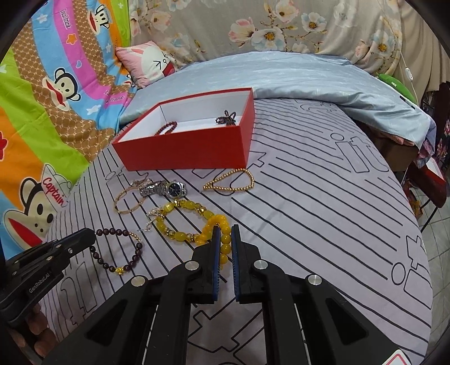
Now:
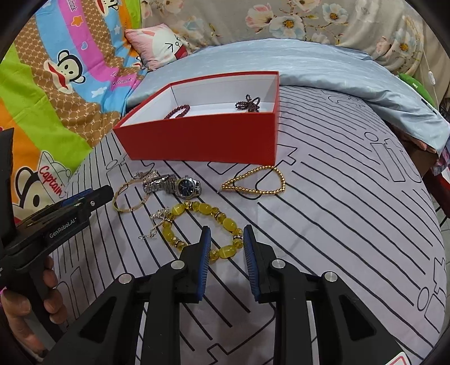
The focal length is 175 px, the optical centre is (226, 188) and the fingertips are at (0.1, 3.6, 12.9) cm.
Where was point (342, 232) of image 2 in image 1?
[304, 217]
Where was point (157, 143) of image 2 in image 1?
[150, 156]
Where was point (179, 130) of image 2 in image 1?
[168, 144]
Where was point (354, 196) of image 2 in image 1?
[315, 188]
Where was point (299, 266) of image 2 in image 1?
[269, 248]
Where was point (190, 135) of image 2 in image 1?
[176, 148]
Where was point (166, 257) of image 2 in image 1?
[160, 244]
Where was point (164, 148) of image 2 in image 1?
[156, 159]
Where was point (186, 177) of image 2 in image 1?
[174, 181]
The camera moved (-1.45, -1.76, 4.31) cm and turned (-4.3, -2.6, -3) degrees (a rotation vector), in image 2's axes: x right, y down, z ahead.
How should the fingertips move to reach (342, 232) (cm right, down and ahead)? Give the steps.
Same point in image 1: (304, 217)
Lens distortion: too large to triangulate
Depth ≈ 12.8 cm
Right of the camera ≈ 10.5 cm
Down from the camera ≈ 4.0 cm
From the fingertips = (right, down, depth) - fingertips = (10.5, 4.0, 12.8) - (0.1, 3.6, 12.9) = (10.4, 0.4, -0.1) cm
Would the fingertips close on that exact spot? no
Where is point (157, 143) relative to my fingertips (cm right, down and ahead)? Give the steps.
Same point in image 1: (150, 156)
Lens distortion: small
With the camera's turn undone = (150, 156) rotated by (4.3, 2.6, 3) degrees = (160, 139)
Shift in y = 139 - 143 = -4 px, too small to triangulate
Depth ≈ 21.0 cm
Right of the camera ≈ -8.9 cm
Down from the camera ≈ -5.9 cm
From the fingertips = (right, down, depth) - fingertips = (-8.9, -5.9, 21.0) - (0.1, 3.6, 12.9) = (-9.0, -9.5, 8.1) cm
Would the fingertips close on that exact spot? no
